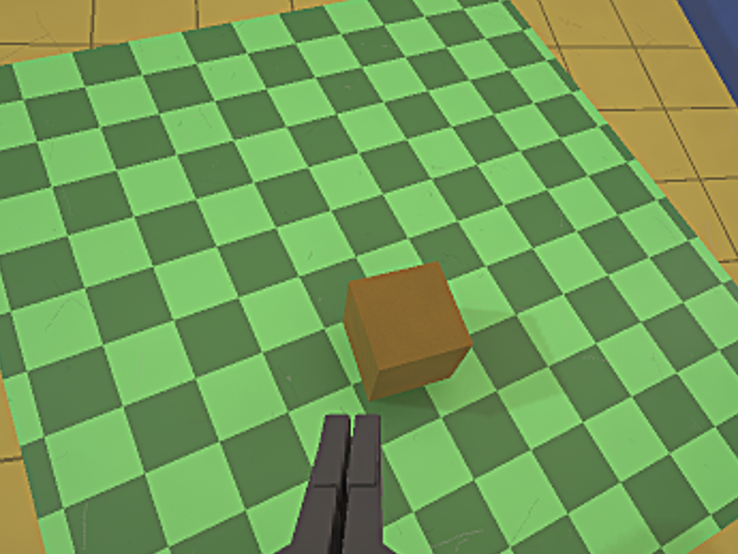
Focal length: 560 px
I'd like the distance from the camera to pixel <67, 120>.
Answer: Pixel <67, 120> lies at roughly 0.280m from the camera.
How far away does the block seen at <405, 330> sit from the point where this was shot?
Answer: The distance between the lens and the block seen at <405, 330> is 0.202m.
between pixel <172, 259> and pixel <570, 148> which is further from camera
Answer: Of pixel <172, 259> and pixel <570, 148>, the one with the larger depth is pixel <570, 148>.
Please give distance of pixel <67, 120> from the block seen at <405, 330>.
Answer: Straight-line distance, pixel <67, 120> to the block seen at <405, 330>: 0.197m.
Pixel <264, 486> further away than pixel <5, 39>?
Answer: No
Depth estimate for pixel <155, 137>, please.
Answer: The estimated depth of pixel <155, 137> from the camera is 0.280m.
